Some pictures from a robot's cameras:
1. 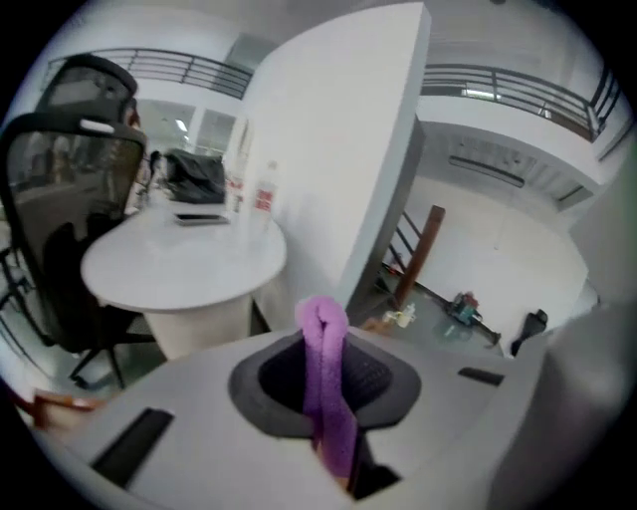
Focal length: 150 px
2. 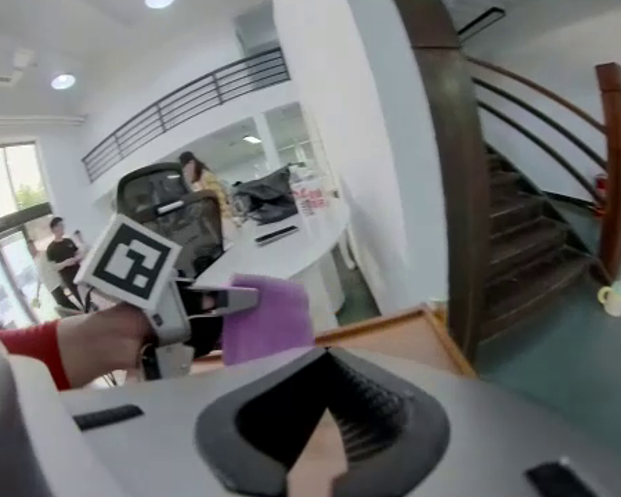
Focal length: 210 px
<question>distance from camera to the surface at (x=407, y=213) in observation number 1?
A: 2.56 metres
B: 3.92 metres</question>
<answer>A</answer>
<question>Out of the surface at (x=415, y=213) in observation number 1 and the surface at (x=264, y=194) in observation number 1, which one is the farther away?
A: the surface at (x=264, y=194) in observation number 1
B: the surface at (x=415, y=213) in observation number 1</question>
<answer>B</answer>
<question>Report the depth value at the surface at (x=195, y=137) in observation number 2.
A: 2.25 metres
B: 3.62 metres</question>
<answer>B</answer>
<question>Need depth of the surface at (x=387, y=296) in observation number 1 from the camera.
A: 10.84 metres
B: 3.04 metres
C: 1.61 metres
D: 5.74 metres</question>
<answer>C</answer>
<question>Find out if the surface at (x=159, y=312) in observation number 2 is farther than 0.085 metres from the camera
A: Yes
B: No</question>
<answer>A</answer>
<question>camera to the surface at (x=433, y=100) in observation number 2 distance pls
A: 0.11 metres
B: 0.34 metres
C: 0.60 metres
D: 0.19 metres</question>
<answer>B</answer>
